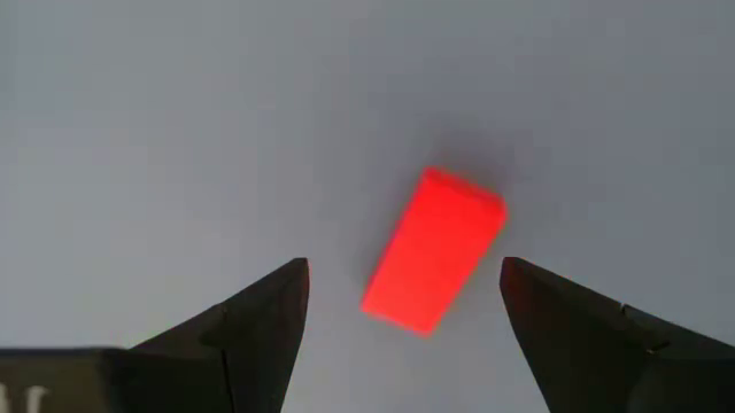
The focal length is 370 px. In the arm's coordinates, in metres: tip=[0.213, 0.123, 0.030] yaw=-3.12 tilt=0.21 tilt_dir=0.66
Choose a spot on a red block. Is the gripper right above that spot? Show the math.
Red block: pixel (453, 219)
Where the gripper would land: (411, 231)
Error right in the picture ≈ 0.014 m
Error up in the picture ≈ 0.005 m
Picture right, in the arm's axes = (cos(yaw), sin(yaw)) = (cos(-3.12), sin(-3.12)) = (-1.000, -0.022)
Picture up, in the arm's axes = (-sin(yaw), cos(yaw)) = (0.022, -1.000)
Move = error right × picture right + error up × picture up = 0.014 × (-1.000, -0.022) + 0.005 × (0.022, -1.000) = (-0.014, -0.005) m
Target = tip + move = (0.213, 0.123) + (-0.014, -0.005) = (0.199, 0.118) m
Length of the move = √((-0.014)² + (-0.005)²) = 0.015 m
Lined up (within 0.02 m)? 0.015 < 0.02, so yes
